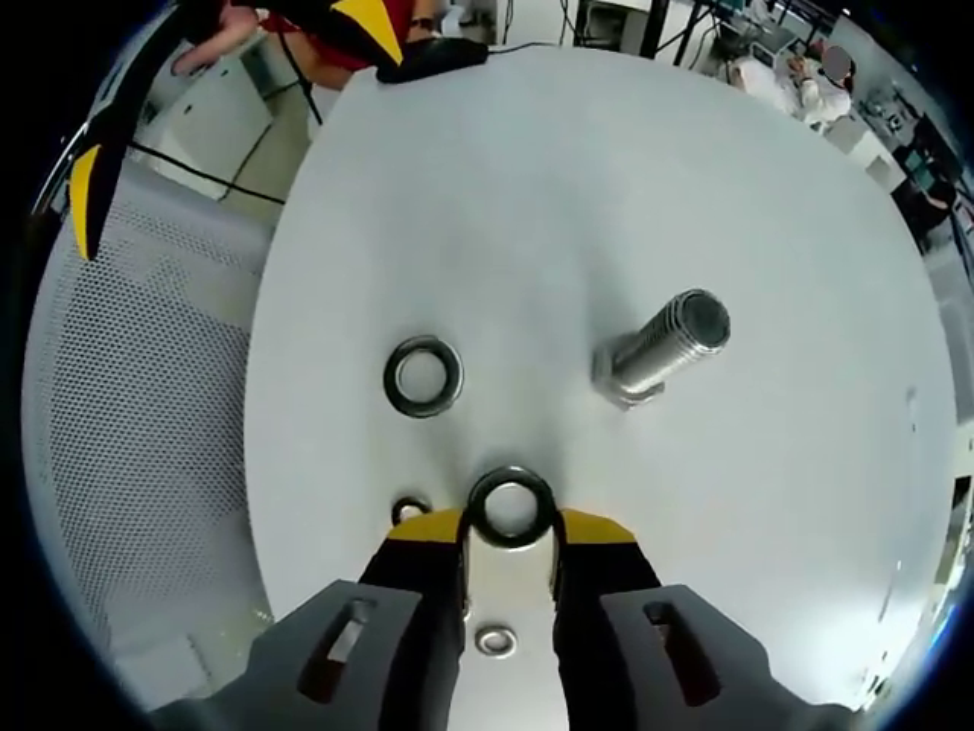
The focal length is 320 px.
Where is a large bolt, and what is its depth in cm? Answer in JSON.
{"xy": [633, 364], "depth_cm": 10.6}
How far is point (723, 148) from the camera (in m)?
0.178
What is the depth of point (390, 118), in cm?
19.1
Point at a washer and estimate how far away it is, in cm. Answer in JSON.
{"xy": [423, 343], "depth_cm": 14.3}
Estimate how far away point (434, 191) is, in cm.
16.6
